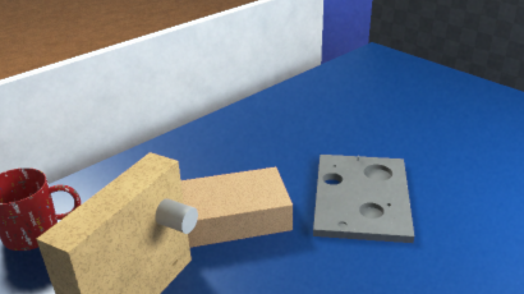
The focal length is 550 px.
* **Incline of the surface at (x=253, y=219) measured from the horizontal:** 90 degrees
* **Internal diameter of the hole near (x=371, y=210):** 4.2 cm
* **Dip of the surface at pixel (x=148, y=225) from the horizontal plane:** 90 degrees
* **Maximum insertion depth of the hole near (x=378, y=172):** 1.0 cm
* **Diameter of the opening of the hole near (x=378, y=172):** 5.2 cm
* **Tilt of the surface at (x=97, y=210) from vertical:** 90 degrees
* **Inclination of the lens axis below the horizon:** 32 degrees
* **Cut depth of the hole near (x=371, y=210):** 1.0 cm
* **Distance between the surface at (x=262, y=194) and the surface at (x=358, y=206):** 16.4 cm
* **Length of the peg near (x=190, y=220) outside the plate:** 4.3 cm
